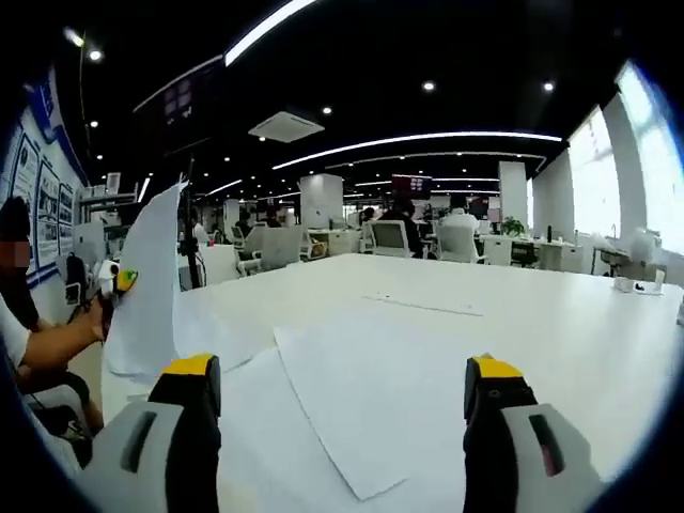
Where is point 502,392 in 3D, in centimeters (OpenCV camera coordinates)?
(6.4, 5.4, 6.1)

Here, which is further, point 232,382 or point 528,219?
point 528,219

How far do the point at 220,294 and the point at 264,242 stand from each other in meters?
1.867

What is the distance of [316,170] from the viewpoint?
5.221 metres

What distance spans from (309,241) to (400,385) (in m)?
3.368

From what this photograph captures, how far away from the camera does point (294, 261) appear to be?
7.375ft

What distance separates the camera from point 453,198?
5238 mm

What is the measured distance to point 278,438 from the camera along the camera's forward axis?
149 millimetres

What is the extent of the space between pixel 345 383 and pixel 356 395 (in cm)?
2.6

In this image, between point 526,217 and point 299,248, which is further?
point 526,217

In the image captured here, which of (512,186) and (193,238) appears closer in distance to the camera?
(193,238)

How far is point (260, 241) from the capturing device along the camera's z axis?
3.005m

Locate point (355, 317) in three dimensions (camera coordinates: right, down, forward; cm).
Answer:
(2.5, 11.3, 42.4)

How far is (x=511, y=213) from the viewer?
4.185 meters

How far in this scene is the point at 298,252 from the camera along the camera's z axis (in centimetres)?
224.6

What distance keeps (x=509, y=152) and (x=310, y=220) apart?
5.040 meters

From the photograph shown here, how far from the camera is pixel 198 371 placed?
79 millimetres
